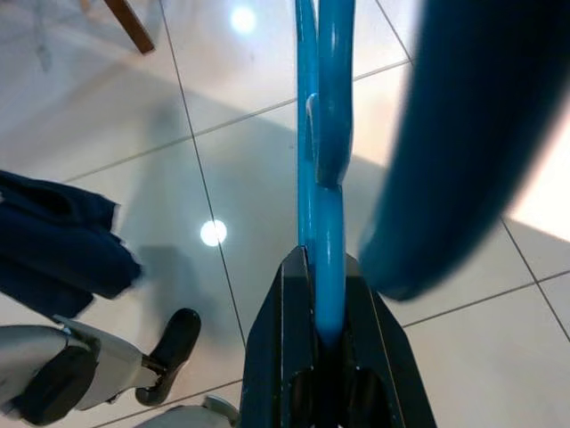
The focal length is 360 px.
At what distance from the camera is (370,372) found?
63 millimetres

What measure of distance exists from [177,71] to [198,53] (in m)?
0.08

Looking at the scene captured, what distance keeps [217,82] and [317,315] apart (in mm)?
994

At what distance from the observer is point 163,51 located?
1048mm

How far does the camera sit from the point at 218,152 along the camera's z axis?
2.989ft

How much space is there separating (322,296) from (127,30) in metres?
1.14

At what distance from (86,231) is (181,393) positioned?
1.504 ft

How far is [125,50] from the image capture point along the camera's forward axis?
107.7 cm

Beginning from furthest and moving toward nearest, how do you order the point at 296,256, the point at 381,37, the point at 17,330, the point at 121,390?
the point at 381,37
the point at 121,390
the point at 17,330
the point at 296,256

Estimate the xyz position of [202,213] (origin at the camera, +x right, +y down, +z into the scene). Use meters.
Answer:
(-0.201, 0.014, 0.870)

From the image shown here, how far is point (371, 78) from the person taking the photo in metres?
0.89

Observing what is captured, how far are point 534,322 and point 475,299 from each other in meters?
0.11

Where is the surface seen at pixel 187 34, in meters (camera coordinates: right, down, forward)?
(-0.288, -0.508, 1.052)

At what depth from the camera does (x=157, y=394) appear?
2.244 ft

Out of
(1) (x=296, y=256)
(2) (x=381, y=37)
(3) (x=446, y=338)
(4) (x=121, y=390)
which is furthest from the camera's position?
(2) (x=381, y=37)

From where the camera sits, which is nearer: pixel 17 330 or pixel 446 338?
pixel 17 330

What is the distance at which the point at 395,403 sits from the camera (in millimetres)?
60

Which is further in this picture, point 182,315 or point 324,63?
point 182,315

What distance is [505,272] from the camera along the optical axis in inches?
28.02

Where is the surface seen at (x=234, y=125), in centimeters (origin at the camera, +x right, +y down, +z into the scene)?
(-13.1, -21.1, 92.3)

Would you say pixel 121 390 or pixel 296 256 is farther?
pixel 121 390

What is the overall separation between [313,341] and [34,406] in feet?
1.41

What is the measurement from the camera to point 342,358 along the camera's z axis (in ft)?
0.23
